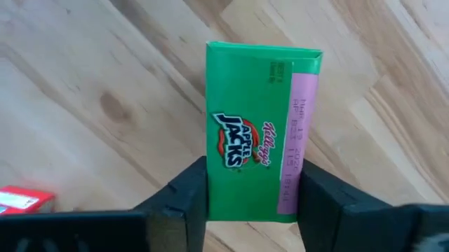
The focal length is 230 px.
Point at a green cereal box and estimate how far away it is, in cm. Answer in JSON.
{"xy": [262, 76], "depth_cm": 8.0}
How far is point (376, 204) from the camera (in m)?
0.06
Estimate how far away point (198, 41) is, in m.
0.19
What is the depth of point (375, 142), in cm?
21.4
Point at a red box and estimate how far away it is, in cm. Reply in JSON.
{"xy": [22, 200], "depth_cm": 19.9}
